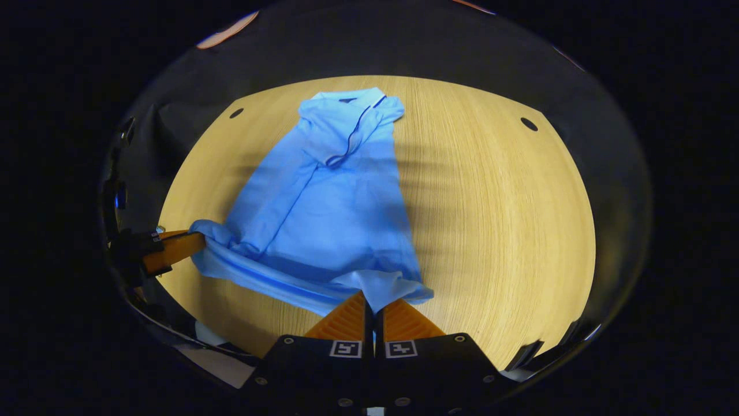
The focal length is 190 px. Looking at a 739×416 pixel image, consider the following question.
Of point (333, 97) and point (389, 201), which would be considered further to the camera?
point (333, 97)

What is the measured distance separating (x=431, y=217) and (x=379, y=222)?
0.207ft

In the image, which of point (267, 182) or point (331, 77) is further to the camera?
point (331, 77)

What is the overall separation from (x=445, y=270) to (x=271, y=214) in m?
0.22

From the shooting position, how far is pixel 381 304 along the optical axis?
116mm

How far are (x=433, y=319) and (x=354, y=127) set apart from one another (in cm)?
30.9

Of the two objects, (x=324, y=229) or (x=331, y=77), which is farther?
(x=331, y=77)

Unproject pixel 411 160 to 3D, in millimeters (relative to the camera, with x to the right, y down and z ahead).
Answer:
(57, -83, 245)

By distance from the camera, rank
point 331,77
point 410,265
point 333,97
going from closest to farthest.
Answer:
1. point 410,265
2. point 333,97
3. point 331,77

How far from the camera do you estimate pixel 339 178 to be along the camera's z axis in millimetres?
233

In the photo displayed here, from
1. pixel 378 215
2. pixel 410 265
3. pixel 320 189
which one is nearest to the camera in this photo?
pixel 410 265

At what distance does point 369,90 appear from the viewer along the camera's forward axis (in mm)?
325

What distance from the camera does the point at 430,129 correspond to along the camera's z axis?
272 millimetres

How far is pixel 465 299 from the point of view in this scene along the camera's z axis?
0.550 ft

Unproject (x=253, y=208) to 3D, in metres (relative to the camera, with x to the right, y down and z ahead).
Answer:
(-0.157, -0.007, 0.213)

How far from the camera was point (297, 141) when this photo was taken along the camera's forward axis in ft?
0.90

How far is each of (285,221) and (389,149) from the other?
0.586 ft

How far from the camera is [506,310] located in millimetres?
152

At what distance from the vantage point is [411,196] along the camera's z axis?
0.728ft

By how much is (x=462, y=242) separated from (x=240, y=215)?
289 mm

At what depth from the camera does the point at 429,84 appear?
353 millimetres

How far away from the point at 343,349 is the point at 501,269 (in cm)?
20.6

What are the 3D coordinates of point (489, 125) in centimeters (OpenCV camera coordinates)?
(24.3, -20.2, 27.8)
